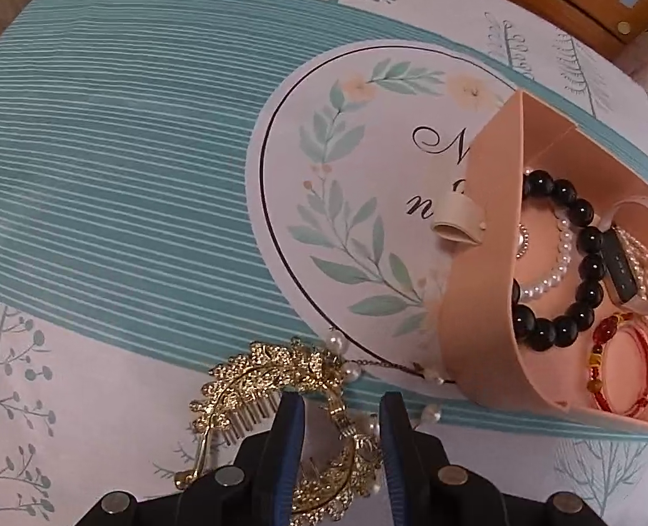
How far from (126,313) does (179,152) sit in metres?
0.074

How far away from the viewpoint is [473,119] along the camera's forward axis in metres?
0.195

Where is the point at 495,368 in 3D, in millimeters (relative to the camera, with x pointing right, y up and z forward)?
(58, -35, 117)

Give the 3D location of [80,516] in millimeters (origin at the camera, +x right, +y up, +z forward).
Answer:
(-103, -100, 108)

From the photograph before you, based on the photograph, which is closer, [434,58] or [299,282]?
[299,282]

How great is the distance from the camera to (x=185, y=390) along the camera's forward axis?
0.435 ft

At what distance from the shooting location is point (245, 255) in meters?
0.152

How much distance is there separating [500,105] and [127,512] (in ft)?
0.834

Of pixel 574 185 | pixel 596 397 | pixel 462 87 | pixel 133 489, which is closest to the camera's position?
pixel 133 489

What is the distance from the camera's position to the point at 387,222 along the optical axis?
0.545ft

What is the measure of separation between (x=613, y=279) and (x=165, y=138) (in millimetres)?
243

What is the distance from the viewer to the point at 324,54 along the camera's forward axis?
192 mm

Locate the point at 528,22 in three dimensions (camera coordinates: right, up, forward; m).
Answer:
(0.172, 0.216, 0.252)

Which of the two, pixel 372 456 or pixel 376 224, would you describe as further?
pixel 376 224

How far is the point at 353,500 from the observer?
128 millimetres

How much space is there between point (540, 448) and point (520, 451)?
1.3 centimetres

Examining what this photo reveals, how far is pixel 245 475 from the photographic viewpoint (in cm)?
7.7

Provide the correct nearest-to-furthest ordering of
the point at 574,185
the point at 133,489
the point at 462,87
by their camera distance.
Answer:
the point at 133,489, the point at 574,185, the point at 462,87

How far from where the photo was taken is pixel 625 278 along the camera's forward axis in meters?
0.171

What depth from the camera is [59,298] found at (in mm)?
134

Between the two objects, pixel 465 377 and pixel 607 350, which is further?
pixel 607 350

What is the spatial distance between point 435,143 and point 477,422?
136mm

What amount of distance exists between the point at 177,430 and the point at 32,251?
104 mm
